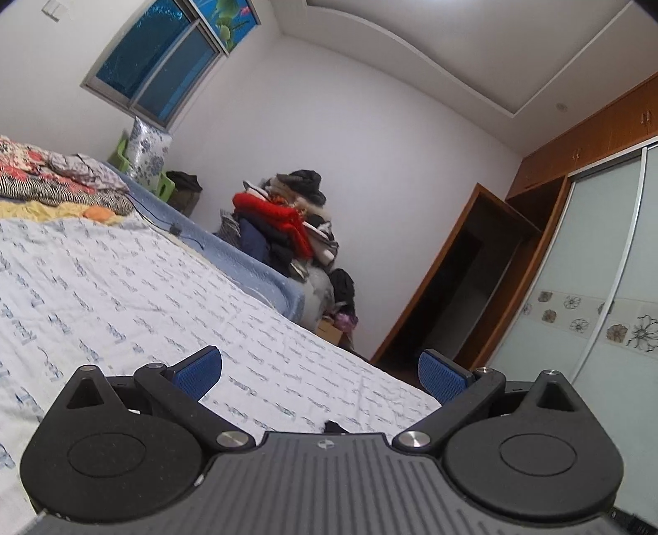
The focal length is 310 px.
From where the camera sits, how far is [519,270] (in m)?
2.300

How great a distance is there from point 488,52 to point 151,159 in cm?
281.9

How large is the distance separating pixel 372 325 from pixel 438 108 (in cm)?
227.0

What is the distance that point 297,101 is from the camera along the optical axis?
2839 mm

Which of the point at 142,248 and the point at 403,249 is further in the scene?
the point at 403,249

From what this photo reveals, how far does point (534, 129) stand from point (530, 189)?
620mm

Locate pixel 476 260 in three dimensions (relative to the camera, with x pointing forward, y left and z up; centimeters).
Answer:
(351.2, -181.4, 9.2)

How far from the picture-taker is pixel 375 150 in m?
2.779

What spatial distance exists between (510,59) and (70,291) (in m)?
2.772

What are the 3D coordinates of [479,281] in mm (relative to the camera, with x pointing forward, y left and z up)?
(3517, -1861, -163)

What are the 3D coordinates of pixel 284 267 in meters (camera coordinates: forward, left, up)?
(2.197, 0.316, 0.004)

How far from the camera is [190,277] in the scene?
2.577ft

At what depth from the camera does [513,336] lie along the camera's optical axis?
1511 mm

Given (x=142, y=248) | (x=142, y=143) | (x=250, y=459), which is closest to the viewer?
(x=250, y=459)

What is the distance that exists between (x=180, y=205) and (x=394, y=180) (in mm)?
2024

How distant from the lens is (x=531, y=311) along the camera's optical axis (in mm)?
1459

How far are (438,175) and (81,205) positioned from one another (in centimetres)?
278.8

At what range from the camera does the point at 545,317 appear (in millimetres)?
1298

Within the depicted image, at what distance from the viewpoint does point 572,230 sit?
139.6 cm

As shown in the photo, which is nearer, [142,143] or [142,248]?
[142,248]

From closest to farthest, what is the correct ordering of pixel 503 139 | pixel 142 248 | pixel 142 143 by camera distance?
pixel 142 248 < pixel 142 143 < pixel 503 139

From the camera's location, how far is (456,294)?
372.5 centimetres

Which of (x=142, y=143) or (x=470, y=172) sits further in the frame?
(x=470, y=172)
